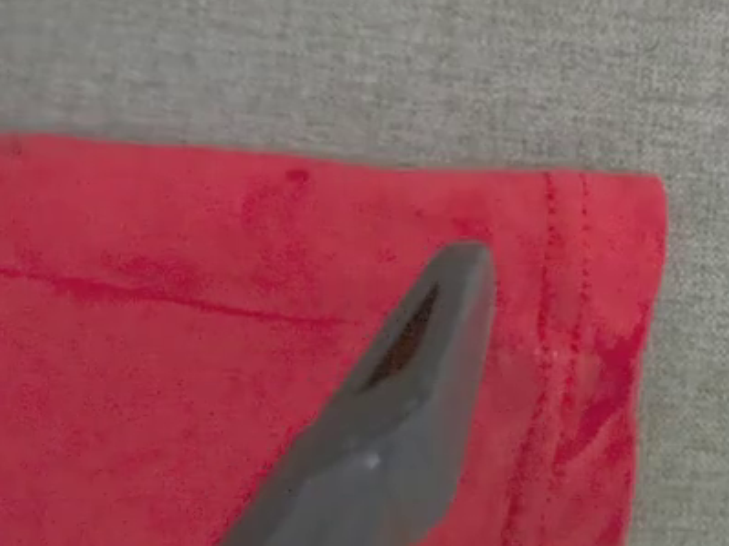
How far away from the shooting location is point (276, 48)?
0.140 meters

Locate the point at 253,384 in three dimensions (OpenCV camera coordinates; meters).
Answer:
(-0.015, 0.016, 0.145)

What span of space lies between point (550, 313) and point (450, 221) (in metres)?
0.020

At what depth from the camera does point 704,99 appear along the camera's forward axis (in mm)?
131

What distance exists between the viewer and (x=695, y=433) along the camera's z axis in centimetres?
13.4

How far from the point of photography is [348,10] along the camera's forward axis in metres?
0.139

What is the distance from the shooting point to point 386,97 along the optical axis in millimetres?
138

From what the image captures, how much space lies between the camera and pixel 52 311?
0.149 meters

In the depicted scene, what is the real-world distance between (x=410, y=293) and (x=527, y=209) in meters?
0.038

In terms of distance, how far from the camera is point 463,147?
0.137 m

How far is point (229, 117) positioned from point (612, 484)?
0.258ft

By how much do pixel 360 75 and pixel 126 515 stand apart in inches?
2.85

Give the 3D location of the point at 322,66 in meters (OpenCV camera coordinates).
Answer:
(-0.006, -0.031, 0.139)

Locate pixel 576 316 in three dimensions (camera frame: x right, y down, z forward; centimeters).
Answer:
(3.0, 0.7, 13.1)

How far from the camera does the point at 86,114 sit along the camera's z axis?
0.145 metres

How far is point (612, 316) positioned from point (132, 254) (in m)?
0.070

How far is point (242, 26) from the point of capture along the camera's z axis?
141mm
